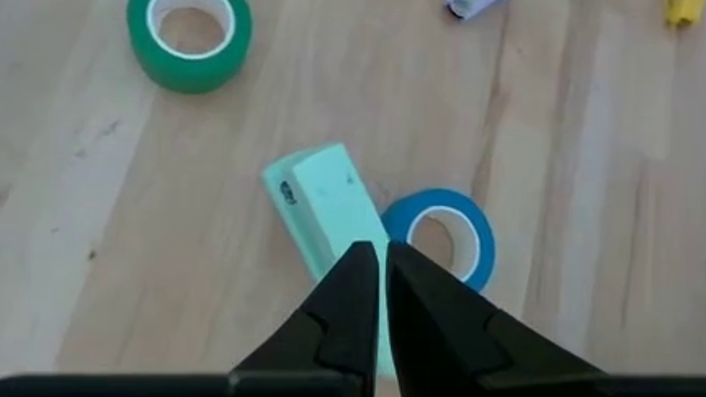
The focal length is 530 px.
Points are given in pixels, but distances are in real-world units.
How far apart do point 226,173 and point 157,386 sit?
9.70 inches

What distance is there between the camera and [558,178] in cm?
34.0

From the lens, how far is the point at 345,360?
0.204ft

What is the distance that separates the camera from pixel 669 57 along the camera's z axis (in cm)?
38.8

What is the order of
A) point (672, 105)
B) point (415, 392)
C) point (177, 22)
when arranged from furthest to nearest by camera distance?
1. point (672, 105)
2. point (177, 22)
3. point (415, 392)

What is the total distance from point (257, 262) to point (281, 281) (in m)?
0.02

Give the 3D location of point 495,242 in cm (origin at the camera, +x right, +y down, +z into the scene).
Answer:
(8.4, 2.6, 31.9)

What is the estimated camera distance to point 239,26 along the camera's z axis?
0.867 ft

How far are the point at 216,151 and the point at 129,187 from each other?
47mm

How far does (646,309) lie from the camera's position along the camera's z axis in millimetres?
346

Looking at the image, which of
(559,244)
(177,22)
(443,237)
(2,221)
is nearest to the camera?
(2,221)

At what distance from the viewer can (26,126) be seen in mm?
247

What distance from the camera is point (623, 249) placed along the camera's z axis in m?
0.35

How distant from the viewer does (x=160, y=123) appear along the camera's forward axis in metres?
0.27

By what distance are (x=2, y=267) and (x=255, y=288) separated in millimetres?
117

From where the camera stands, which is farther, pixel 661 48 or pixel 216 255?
pixel 661 48

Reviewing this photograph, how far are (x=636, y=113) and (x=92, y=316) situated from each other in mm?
360

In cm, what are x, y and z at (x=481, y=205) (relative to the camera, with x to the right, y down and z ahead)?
(7.6, 0.3, 32.0)

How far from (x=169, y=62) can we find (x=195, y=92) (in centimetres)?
2.5

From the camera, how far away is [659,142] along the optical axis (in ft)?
1.22

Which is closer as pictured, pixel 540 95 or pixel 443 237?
pixel 443 237

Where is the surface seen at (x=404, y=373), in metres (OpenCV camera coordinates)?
(0.009, 0.029, 0.092)

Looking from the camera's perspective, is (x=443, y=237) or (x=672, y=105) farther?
(x=672, y=105)
